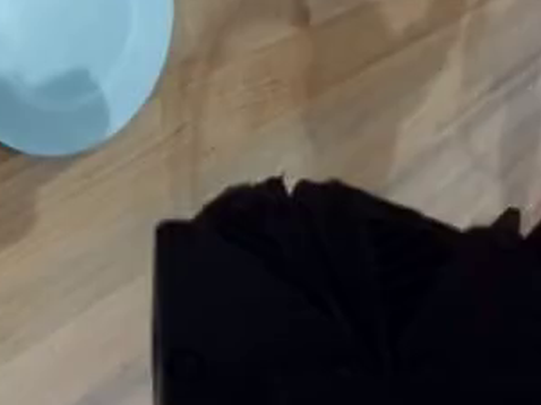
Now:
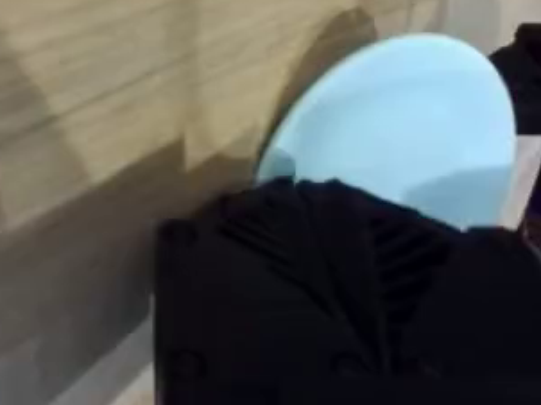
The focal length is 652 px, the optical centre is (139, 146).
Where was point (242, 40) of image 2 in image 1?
out of view
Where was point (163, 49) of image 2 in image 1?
out of view
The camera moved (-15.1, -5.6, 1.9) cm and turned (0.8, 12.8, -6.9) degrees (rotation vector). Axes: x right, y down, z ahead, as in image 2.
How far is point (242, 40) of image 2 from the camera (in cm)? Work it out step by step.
In image 1: out of view, so can't triangulate
Depth by eye ≈ 17.1 cm
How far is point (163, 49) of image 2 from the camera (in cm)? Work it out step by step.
In image 1: out of view, so can't triangulate
Depth by eye ≈ 14.5 cm
